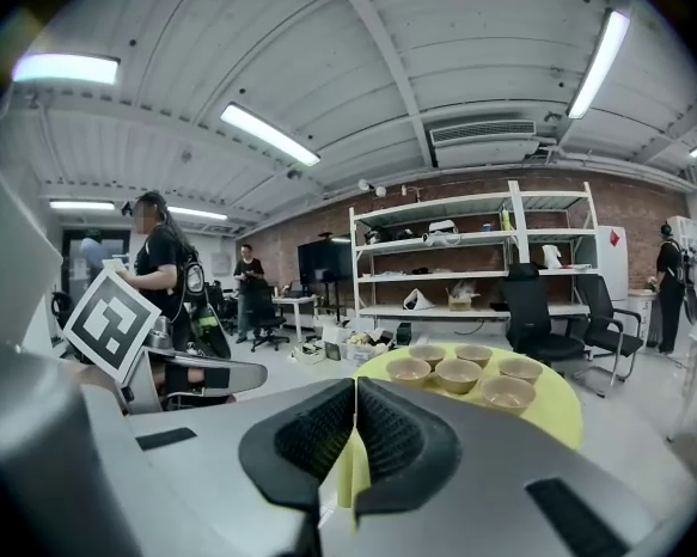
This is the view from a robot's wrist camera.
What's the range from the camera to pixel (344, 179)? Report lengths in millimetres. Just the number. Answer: 3339
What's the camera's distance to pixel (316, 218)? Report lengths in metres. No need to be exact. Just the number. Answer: 3.71
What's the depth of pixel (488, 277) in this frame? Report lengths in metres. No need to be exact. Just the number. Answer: 2.14
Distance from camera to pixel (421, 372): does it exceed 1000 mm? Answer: nope
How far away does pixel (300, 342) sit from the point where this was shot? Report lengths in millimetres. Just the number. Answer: 3058
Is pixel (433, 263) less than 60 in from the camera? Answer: nope
